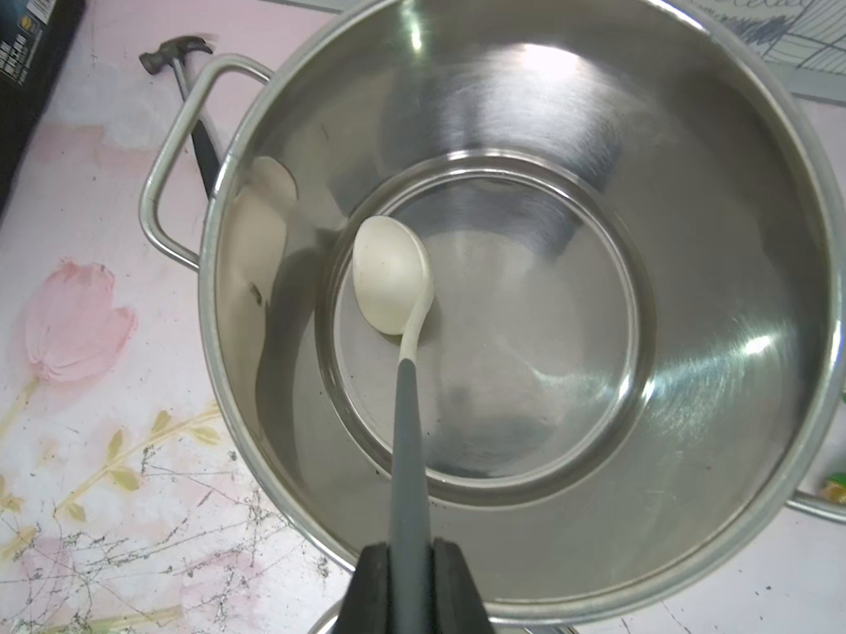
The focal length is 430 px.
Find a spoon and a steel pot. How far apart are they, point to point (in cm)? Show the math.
Spoon: pixel (392, 272), depth ≈ 28.0 cm
Steel pot: pixel (532, 108), depth ≈ 27.8 cm
Gap in the image plane ≈ 13.5 cm
Depth gap = 28.0 - 27.8 = 0.2 cm
Straight-line distance = √(gap in the image plane² + depth gap²) = √(13.5² + 0.2²) = 13.5 cm
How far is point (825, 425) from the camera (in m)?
0.154
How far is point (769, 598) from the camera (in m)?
0.291
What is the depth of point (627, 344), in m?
0.321
